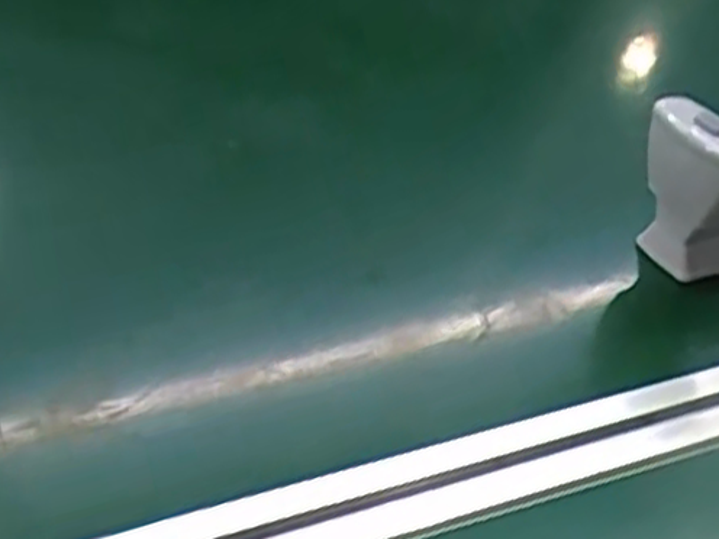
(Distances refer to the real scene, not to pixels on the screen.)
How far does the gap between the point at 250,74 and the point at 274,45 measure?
43 mm

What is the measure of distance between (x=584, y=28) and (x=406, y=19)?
0.255 m

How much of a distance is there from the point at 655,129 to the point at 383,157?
0.689 m

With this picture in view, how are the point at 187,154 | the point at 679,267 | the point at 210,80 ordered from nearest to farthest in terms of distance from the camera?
the point at 679,267
the point at 210,80
the point at 187,154

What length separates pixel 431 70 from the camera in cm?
109.0

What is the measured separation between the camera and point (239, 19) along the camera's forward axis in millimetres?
919

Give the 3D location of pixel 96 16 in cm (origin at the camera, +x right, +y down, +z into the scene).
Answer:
(-21.1, -20.3, 78.9)

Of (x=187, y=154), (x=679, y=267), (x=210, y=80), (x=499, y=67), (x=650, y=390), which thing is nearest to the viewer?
(x=650, y=390)

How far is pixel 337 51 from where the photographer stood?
1043 mm

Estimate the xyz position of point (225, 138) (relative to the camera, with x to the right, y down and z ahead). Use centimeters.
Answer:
(-13.7, -13.4, 99.8)

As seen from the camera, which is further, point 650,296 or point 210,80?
point 210,80

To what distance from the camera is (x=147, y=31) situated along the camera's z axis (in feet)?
2.651

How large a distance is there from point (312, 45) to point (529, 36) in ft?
0.887

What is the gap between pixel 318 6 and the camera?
1003 millimetres

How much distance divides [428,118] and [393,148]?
0.056 m

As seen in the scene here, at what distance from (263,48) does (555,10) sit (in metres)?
0.356

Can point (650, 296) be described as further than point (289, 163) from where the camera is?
No

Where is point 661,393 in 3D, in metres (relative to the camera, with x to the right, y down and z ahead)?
(0.151, 0.062, 0.478)

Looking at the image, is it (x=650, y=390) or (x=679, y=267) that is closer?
(x=650, y=390)

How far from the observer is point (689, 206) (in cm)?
52.9

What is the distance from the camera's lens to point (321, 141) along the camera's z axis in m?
1.109

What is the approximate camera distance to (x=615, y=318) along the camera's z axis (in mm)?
570

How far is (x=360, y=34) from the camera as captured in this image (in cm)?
102.5
